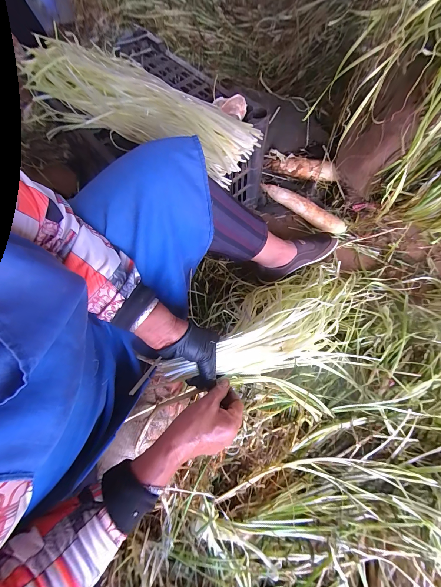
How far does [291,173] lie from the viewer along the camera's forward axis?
81.6 cm

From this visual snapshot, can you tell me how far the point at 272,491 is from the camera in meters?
0.504

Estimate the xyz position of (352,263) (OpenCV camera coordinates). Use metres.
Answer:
(0.392, -0.089, 0.752)

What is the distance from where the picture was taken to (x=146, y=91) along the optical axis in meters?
0.526

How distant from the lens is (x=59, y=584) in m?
0.230

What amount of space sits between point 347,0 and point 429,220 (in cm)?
94.6

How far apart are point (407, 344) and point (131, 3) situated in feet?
4.719

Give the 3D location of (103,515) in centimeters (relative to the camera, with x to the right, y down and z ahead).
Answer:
(-12.2, 23.1, 26.4)

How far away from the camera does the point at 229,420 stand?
0.341 m

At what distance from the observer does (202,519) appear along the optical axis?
465 millimetres

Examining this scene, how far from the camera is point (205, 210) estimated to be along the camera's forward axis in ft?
1.408

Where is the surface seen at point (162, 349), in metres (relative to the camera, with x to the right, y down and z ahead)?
(-0.086, 0.084, 0.377)

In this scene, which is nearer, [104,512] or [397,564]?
[104,512]

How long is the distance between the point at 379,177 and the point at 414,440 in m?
0.604

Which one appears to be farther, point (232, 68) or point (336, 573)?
point (232, 68)

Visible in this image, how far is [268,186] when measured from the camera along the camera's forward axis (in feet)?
2.574

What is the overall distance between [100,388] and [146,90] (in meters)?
0.580

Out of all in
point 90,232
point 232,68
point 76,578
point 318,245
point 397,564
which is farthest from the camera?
point 232,68

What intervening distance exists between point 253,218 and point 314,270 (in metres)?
0.291

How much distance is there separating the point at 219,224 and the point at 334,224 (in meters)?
0.447

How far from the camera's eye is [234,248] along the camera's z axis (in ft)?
1.778

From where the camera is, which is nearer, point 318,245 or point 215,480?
point 215,480

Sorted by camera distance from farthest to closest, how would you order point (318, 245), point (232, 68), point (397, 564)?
point (232, 68)
point (318, 245)
point (397, 564)
